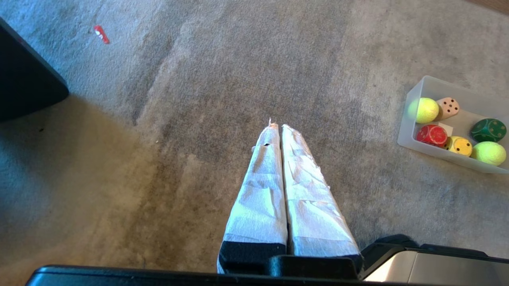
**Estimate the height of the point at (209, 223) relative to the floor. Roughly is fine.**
0 cm

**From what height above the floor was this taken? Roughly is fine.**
65 cm

